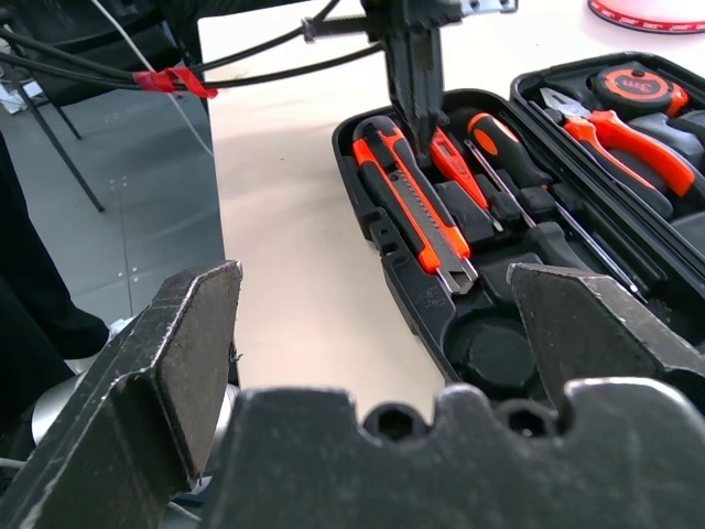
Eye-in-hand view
1. What's the distance to point (524, 311) from the camera position (m)? No need to be exact.
Roughly 0.10 meters
2. Based on this photo, what's the distance between point (542, 311) and point (524, 311) (m)? No need to be exact.
Roughly 0.01 meters
3. Please tell me the depth of point (149, 326) as seen from the camera. Give it in m. No need to be exact.
Roughly 0.07 meters
4. How far off is point (204, 461) from whoever took this picture (m)? No need to be exact.
Roughly 0.07 meters
5. i need the depth for point (582, 344)
Give it in m. No need to be exact.
Roughly 0.07 meters
6. the depth at point (542, 311) (m)? No need to be exact.
Roughly 0.09 meters
7. Need to know if point (141, 371) is further from the camera than point (563, 339).
No
8. Point (582, 344) to point (204, 461), how far (m)? No need to be exact.
Roughly 0.07 meters
